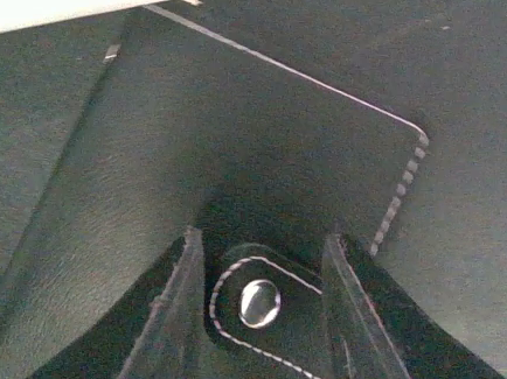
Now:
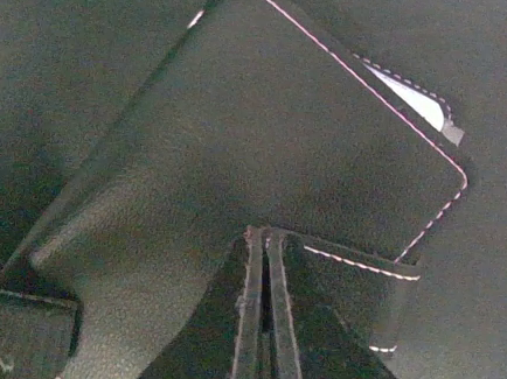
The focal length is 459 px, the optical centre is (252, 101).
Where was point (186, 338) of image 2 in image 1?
on the gripper
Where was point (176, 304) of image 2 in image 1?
out of view
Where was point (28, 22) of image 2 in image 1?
out of view
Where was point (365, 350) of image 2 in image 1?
on the gripper
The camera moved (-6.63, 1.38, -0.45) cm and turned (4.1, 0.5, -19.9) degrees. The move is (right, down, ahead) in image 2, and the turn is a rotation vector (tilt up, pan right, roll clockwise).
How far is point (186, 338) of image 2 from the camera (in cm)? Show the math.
Match in image 1: it moves with the camera, so can't triangulate
Estimated depth: about 5.6 cm
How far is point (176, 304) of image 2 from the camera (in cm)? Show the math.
Match in image 1: out of view, so can't triangulate
Estimated depth: about 10.5 cm
